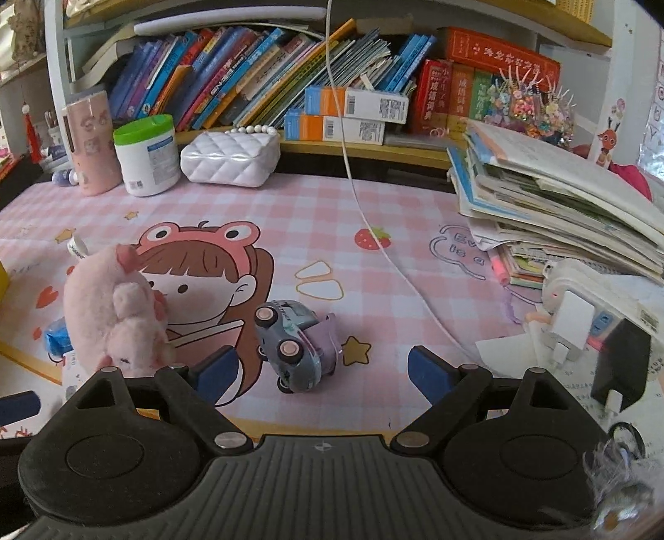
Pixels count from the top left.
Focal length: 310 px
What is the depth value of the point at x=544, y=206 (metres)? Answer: Approx. 0.217 m
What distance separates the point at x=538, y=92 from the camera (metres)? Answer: Approx. 0.330 m
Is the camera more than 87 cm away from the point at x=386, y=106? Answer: No
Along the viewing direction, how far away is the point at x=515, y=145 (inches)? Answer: Approx. 9.5 in
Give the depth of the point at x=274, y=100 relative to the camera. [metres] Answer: Approx. 0.436 m
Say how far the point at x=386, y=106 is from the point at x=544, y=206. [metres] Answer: Approx. 0.260 m
